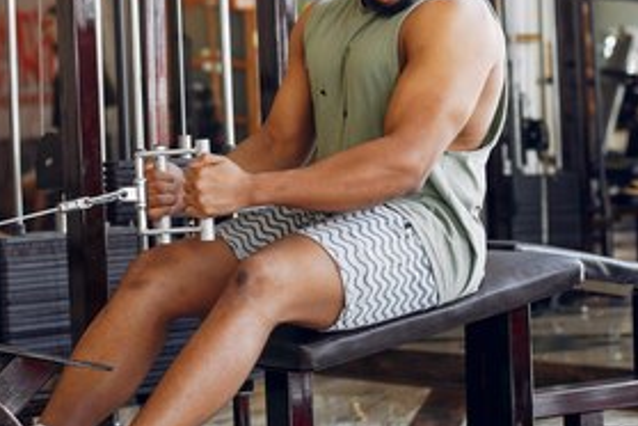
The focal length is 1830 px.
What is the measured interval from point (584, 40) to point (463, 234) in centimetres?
393

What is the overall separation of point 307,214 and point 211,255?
0.77ft

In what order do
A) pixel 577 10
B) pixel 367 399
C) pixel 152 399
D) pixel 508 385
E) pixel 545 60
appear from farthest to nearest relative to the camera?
pixel 545 60, pixel 577 10, pixel 367 399, pixel 508 385, pixel 152 399

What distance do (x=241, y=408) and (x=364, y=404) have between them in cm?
134

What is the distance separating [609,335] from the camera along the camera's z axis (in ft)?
20.6

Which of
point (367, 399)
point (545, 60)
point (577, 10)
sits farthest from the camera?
point (545, 60)

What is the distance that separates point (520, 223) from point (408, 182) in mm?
3664

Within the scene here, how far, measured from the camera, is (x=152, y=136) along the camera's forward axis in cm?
366

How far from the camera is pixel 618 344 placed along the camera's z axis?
19.8 feet

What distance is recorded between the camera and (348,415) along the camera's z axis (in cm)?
510

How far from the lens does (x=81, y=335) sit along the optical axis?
3520 mm

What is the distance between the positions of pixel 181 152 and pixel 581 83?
4.28 meters

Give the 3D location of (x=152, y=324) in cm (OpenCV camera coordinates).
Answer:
(-29, 19, 321)

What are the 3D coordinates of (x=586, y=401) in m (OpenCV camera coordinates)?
(0.58, 0.41, 3.99)

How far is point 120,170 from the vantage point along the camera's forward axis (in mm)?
3601

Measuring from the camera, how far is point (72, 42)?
343cm

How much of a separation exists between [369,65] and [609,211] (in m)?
3.82

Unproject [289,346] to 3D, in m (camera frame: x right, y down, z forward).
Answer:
(-0.05, 0.23, 3.14)

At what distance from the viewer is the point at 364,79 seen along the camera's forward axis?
336 centimetres

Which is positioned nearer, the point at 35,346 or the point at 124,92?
the point at 35,346

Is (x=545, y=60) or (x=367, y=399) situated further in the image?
(x=545, y=60)

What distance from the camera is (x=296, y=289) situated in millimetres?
3081

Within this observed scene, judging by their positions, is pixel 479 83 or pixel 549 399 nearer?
pixel 479 83
